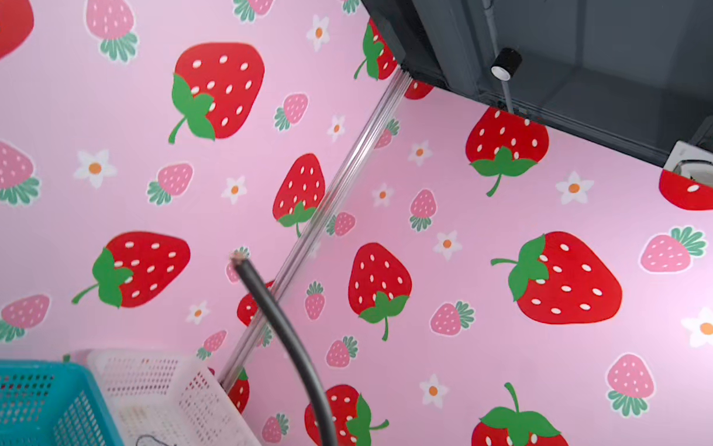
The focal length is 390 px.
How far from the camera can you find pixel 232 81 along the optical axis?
0.734 metres

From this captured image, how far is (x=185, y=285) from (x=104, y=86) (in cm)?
42.3

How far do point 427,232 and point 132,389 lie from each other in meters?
0.718

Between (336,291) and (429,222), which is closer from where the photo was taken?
(429,222)

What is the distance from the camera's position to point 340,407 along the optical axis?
0.921m

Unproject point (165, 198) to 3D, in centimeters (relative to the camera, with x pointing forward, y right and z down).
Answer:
(73.4, -36.7, -4.2)

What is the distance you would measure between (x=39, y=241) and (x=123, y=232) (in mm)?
126

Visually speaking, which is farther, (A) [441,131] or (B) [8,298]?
(A) [441,131]

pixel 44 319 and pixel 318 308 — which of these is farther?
pixel 318 308

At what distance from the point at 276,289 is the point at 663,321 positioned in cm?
83.3

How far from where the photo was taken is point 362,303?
959mm

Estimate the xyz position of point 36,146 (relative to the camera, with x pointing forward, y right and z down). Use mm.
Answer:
(549, -465, -103)

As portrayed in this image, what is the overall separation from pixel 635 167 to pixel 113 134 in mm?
923

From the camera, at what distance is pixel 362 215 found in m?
1.027

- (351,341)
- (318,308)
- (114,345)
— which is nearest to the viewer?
(114,345)

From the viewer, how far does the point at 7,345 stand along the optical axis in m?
0.623

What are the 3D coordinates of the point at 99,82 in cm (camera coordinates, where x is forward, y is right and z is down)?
(57.6, -38.7, -19.5)

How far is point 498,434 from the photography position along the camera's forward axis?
75.7cm

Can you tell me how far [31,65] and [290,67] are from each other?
43.7 centimetres

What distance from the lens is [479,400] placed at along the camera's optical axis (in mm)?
786

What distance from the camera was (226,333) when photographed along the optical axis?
1.020m

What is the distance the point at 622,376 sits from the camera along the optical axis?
0.695 metres

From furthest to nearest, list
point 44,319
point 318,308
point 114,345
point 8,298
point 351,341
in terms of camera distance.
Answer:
point 318,308, point 351,341, point 114,345, point 44,319, point 8,298
